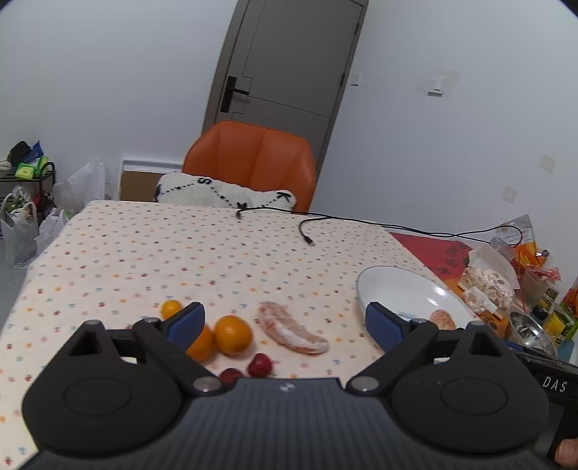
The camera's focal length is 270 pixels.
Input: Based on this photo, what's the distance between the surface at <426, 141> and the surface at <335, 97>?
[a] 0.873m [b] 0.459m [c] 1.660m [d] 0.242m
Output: [a] 0.873m
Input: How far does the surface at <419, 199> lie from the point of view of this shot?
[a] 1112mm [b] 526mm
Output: [a] 1112mm
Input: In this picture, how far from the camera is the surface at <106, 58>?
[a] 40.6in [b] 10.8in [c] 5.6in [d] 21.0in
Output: [a] 40.6in
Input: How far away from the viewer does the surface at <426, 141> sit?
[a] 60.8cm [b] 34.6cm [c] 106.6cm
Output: [c] 106.6cm
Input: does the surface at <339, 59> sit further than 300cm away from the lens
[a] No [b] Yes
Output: [a] No
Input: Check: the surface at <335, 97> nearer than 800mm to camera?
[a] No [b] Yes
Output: [a] No
